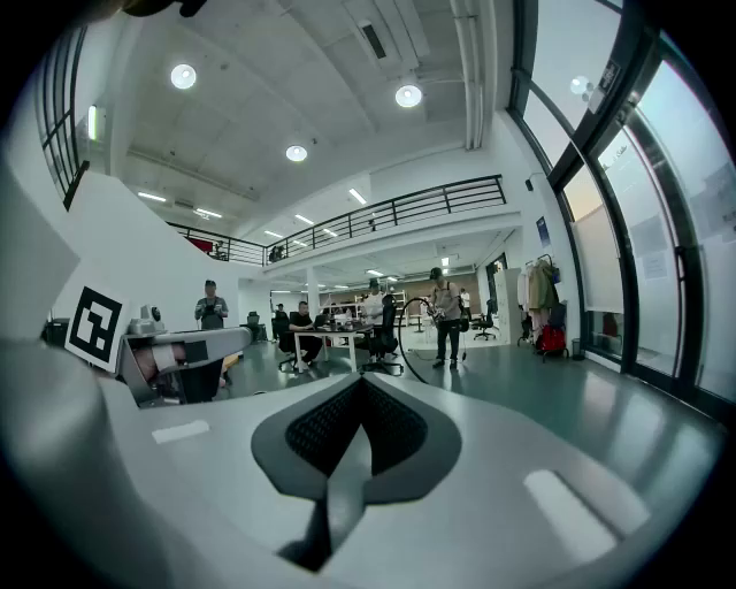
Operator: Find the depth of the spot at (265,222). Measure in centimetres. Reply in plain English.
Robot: In camera coordinates, the spot at (265,222) has a depth of 609.7 cm.
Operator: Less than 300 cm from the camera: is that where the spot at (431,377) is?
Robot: Yes
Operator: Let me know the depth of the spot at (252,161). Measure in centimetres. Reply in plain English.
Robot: Looking through the camera, the spot at (252,161) is about 393.7 cm away.
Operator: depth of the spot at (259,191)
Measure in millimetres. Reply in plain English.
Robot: The z-distance from the camera to the spot at (259,191) is 5273 mm.
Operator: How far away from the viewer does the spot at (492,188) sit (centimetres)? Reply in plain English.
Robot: Relative to the camera, the spot at (492,188) sits at a depth of 292.9 cm.
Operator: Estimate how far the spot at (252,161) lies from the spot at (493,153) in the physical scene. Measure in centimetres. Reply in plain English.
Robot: The spot at (252,161) lies at a distance from the spot at (493,153) of about 634.2 cm.
